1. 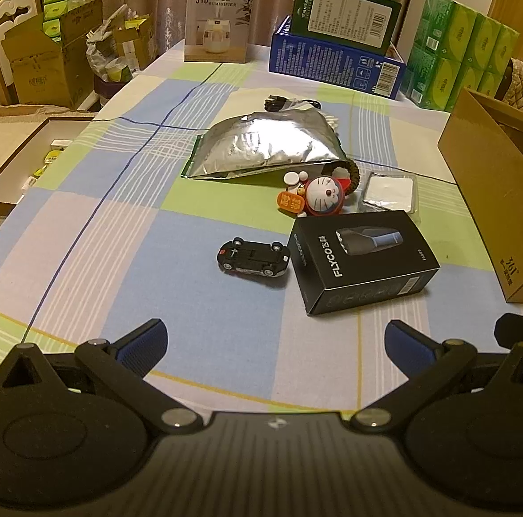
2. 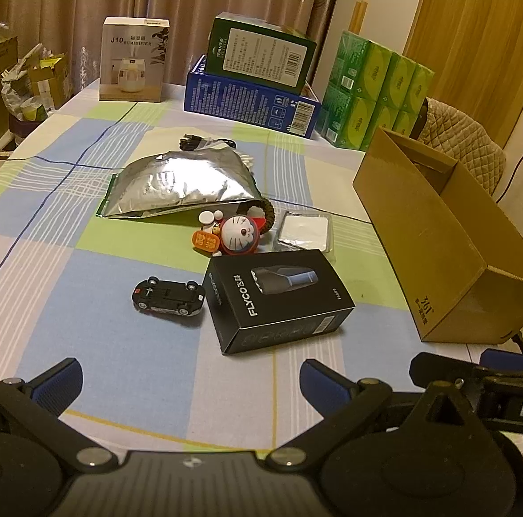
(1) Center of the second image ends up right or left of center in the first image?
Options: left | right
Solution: right
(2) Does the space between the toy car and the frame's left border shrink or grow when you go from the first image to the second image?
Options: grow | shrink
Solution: shrink
